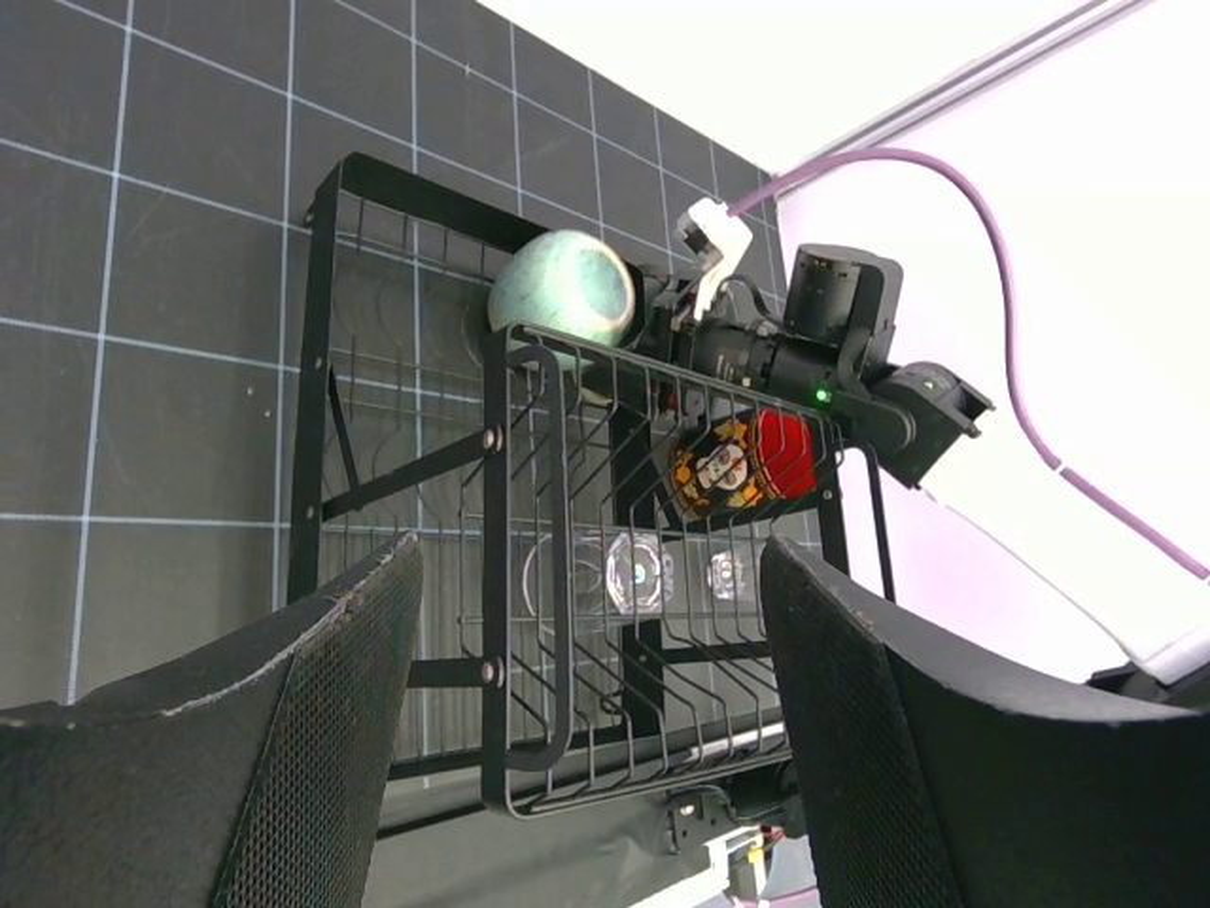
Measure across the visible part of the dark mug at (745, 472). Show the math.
Physical size: about 9.1 cm
Endpoints: (728, 417), (757, 507)
Size in pixels = sqrt((757 - 728)^2 + (507 - 417)^2) = 95 px
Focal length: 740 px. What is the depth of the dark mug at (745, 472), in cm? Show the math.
Depth = focal length * physical size / size in pixels = 740 * 9.1 / 95 = 70.9 cm
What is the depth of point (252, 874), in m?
0.076
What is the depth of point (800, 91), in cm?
91.2
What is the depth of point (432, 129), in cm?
63.8
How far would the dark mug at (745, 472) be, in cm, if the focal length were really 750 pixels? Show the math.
Depth = focal length * physical size / size in pixels = 750 * 9.1 / 95 = 71.8 cm
